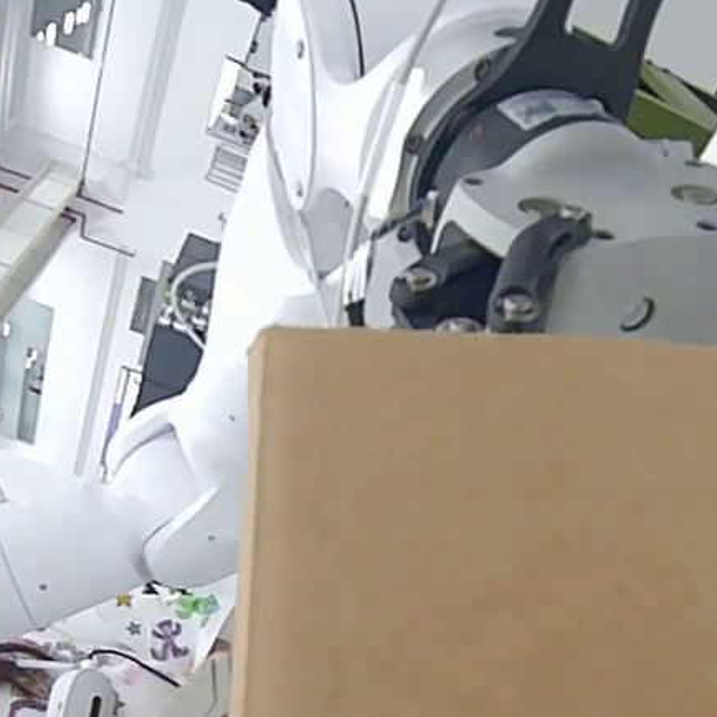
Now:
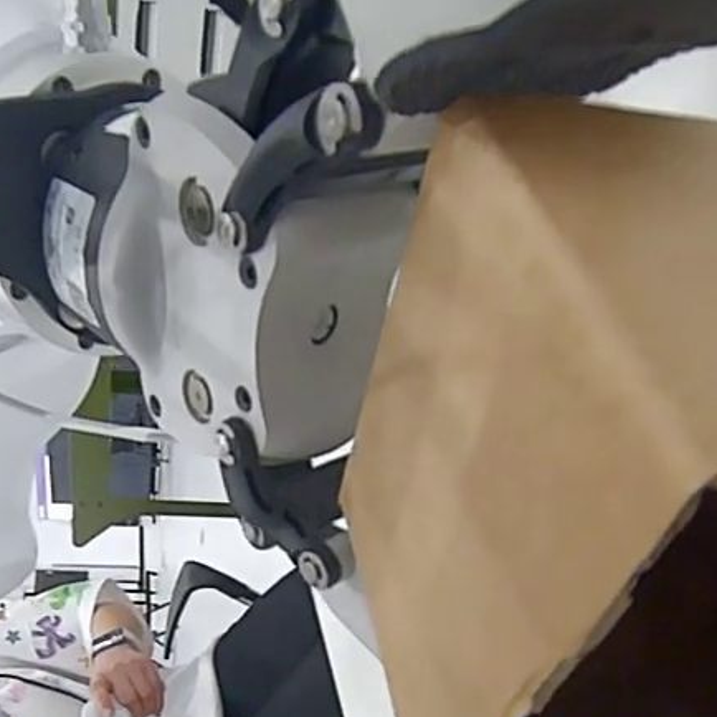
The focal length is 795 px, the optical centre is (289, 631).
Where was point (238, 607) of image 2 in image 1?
hidden
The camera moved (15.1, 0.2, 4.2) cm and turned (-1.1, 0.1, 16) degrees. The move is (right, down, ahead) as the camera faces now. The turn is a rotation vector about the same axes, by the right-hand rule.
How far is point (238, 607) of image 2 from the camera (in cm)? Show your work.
Same point in image 1: hidden, so can't triangulate
Estimated depth ≈ 107.5 cm
